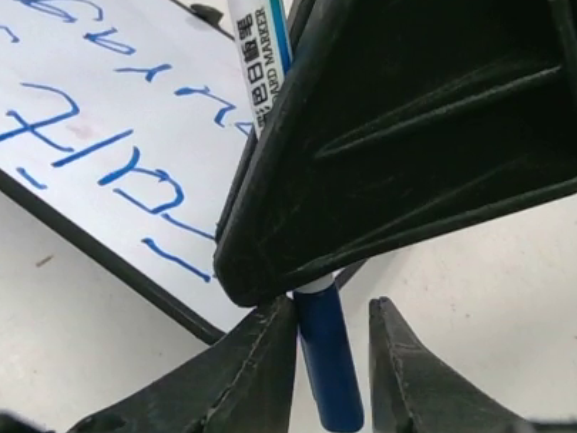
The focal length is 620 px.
the point at (x=376, y=291) observed depth: 452 mm.
more distant of the point at (x=338, y=378) / the point at (x=22, y=202): The point at (x=22, y=202).
the point at (x=567, y=228) depth estimate: 502 mm.
camera range to the point at (x=110, y=81): 361 mm.
